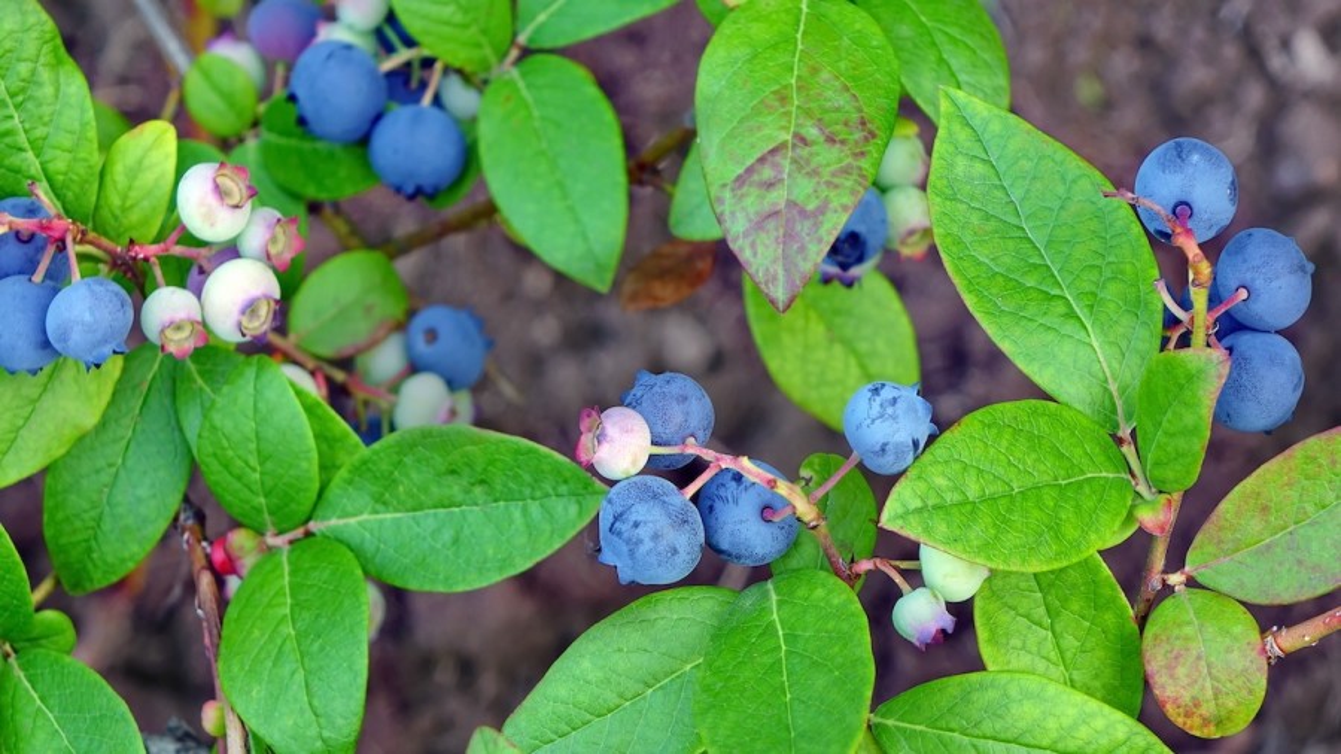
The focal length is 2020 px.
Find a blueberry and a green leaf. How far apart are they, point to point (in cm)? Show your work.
Blueberry: pixel (648, 532), depth ≈ 24.5 cm
Green leaf: pixel (1043, 258), depth ≈ 25.8 cm
Offset across the image ≈ 6.1 cm
Depth offset = 25.8 - 24.5 = 1.3 cm
Total distance = √(offset across the image² + depth offset²) = √(6.1² + 1.3²) = 6.2 cm
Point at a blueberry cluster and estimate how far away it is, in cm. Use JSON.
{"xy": [1237, 283], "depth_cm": 25.8}
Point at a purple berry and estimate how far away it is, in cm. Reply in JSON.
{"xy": [90, 321], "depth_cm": 25.3}
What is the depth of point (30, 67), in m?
0.27
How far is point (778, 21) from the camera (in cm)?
27.6
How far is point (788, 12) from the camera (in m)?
0.28
